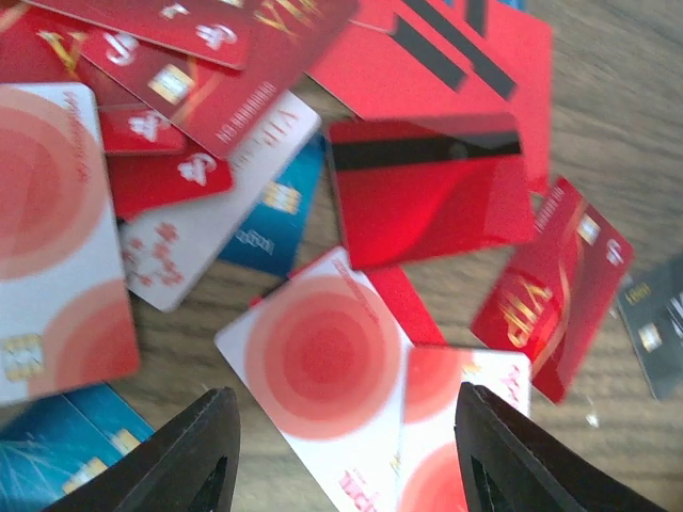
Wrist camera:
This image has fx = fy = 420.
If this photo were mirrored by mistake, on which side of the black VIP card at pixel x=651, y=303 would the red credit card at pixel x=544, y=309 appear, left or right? Right.
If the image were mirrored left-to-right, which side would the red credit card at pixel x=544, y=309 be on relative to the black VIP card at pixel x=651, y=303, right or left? Right.
